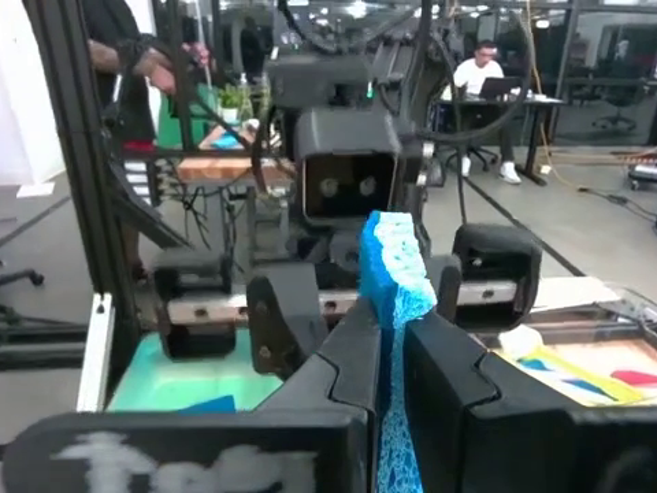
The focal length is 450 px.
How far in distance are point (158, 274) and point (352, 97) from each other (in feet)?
0.477

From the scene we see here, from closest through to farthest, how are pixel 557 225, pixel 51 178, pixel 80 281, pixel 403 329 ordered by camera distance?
pixel 403 329
pixel 80 281
pixel 557 225
pixel 51 178

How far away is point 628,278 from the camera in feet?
8.018

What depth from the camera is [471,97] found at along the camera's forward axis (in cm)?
374.7

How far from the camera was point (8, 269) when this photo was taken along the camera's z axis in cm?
260.5

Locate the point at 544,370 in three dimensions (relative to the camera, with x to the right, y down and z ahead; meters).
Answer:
(0.248, 0.142, 0.498)

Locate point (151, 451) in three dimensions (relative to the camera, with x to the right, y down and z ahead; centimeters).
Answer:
(-1.3, 1.5, 3.4)

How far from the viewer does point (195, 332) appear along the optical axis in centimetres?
22.1

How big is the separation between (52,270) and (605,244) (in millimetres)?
3439

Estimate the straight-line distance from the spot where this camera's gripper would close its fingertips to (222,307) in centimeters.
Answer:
12.2

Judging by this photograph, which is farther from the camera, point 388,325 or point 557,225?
point 557,225

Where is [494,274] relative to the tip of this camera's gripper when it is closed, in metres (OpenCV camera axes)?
(0.071, -0.003, 0.120)

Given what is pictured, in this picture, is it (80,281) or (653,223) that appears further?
(653,223)

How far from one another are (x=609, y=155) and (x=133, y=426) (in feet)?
18.645

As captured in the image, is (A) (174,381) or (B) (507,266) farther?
(A) (174,381)

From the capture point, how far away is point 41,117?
385.4 cm

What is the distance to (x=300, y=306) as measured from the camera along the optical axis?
18.7 cm

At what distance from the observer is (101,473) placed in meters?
0.035

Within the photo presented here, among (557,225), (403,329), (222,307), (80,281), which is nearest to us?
(403,329)

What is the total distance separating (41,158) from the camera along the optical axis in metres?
3.937

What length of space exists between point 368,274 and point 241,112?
7.305 feet

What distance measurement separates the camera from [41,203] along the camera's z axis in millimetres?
3700

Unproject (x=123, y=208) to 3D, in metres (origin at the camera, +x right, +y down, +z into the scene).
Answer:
(-0.232, -0.043, 0.519)

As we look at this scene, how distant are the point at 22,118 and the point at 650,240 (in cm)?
475.2

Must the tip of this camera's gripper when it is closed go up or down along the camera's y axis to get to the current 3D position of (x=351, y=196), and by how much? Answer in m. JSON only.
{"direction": "up", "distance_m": 0.042}

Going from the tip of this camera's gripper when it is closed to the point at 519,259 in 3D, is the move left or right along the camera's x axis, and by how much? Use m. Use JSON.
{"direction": "right", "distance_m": 0.081}

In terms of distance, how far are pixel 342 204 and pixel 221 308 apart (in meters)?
0.077
